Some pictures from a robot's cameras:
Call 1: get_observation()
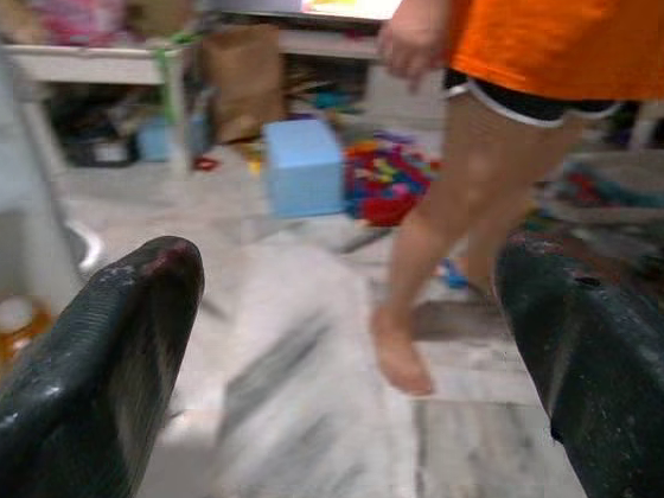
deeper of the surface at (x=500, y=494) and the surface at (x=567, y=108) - The surface at (x=500, y=494).
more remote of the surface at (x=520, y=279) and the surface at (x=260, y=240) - The surface at (x=260, y=240).
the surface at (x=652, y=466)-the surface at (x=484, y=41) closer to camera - The surface at (x=652, y=466).
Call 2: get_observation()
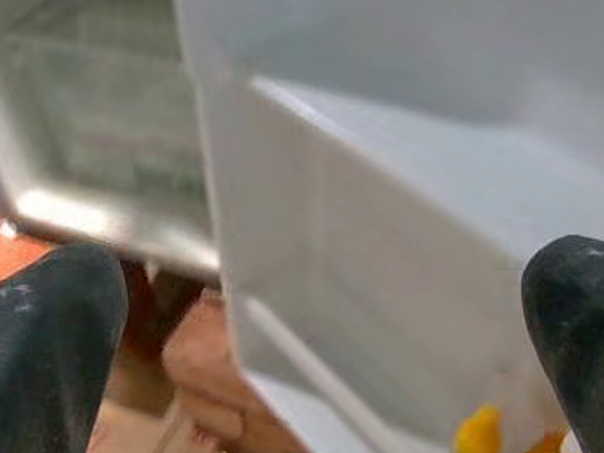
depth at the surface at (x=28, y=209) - 87 cm.
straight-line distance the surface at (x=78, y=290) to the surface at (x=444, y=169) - 26 cm.
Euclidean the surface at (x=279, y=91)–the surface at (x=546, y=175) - 16 cm.
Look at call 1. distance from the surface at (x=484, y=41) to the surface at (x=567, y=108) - 18 cm.
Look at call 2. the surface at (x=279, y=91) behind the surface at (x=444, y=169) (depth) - 6 cm.
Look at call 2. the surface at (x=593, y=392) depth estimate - 8 cm.
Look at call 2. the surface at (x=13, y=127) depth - 83 cm.
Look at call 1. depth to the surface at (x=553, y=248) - 9 cm.
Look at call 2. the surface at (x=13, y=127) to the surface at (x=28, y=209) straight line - 11 cm.
